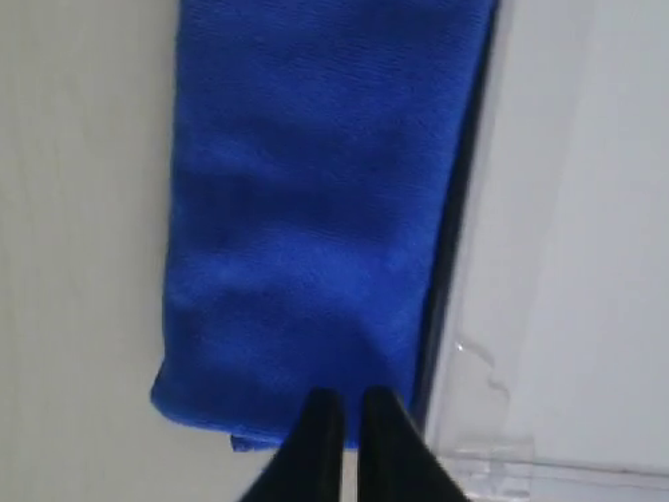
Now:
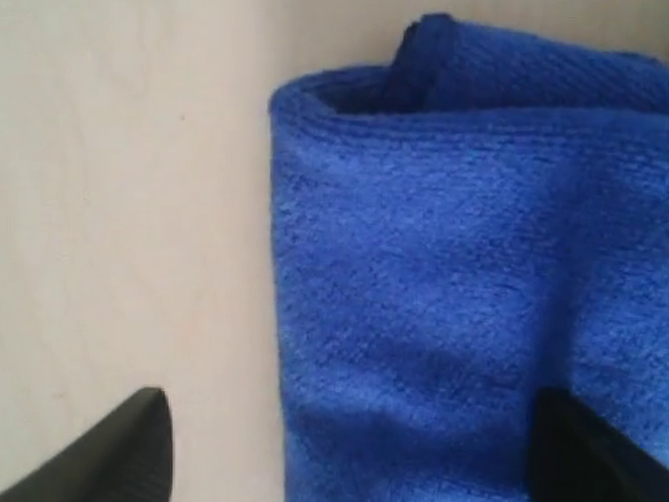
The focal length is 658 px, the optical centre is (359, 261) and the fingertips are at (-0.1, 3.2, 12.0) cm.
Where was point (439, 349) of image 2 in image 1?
[286, 120]
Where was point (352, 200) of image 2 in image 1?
out of view
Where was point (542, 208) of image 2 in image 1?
[355, 14]
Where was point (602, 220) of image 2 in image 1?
[389, 22]
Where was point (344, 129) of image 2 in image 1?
out of view
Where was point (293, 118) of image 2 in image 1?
out of view
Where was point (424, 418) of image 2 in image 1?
[274, 175]
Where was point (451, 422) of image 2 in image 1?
[293, 179]
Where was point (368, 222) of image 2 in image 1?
[244, 16]
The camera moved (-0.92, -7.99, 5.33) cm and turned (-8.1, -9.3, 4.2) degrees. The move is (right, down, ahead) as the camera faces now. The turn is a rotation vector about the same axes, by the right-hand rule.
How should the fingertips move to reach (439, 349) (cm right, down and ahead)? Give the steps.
In image 1: (286, 120)
Lens distortion: small
With the camera's turn undone = (286, 120) rotated by (8.1, 9.3, -4.2) degrees = (378, 22)
Shift in y = 22 - 349 = -327 px
Pixels from centre = 22 - 261 = -239 px
Depth = (focal length × move down - pixels from centre × move ahead) / shift = (658 × (-7.99) - (-239) × 5.33) / (-327) = (-5257.42 - (-1273.87)) / (-327) = -3983.55 / (-327) = 12.2 cm
Right of the camera = (x - centre x) × depth / focal length = (439 - 359) × 12.2 / 658 = 1.5 cm
Down from the camera = (y - centre y) × depth / focal length = (349 - 261) × 12.2 / 658 = 1.6 cm
Offset = (right, down, depth) - fingertips = (1.5, 1.6, 12.2) - (-0.1, 3.2, 12.0) = (1.6, -1.6, 0.2) cm
Is that point where the fingertips would close? maybe
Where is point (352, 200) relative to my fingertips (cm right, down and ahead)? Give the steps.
In image 1: out of view, so can't triangulate
Depth by eye ≈ 10.9 cm
Right of the camera = (x - centre x) × depth / focal length = (352 - 359) × 10.9 / 658 = -0.1 cm
Down from the camera = (y - centre y) × depth / focal length = (200 - 261) × 10.9 / 658 = -1.0 cm
Offset = (right, down, depth) - fingertips = (-0.1, -1.0, 10.9) - (-0.1, 3.2, 12.0) = (0.0, -4.2, -1.1) cm
Is that point where the fingertips would close? no
